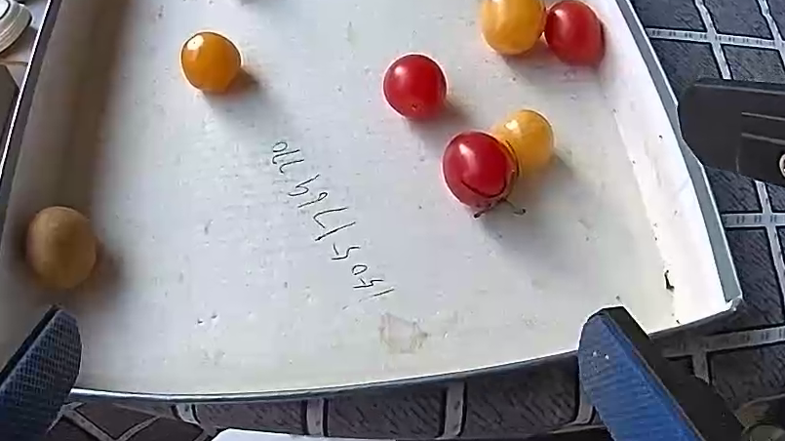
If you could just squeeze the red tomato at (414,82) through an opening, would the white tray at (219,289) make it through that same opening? no
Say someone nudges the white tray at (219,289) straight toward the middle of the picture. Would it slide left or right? right
